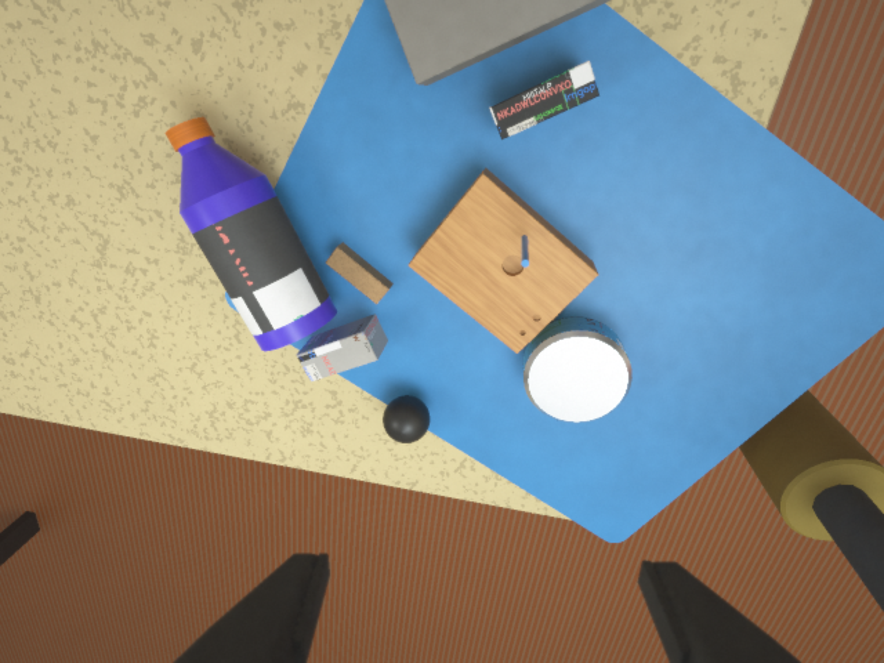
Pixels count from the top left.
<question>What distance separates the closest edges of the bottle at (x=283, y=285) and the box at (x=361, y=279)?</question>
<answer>approximately 1 cm</answer>
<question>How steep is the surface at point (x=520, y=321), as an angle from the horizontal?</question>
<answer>approximately 0 deg</answer>
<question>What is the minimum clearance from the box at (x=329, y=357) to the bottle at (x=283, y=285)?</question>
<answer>approximately 2 cm</answer>
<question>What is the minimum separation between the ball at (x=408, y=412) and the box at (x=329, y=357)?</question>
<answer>approximately 5 cm</answer>
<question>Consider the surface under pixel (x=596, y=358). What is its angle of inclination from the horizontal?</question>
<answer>approximately 0 deg</answer>
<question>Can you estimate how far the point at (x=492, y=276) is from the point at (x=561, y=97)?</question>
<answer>approximately 13 cm</answer>
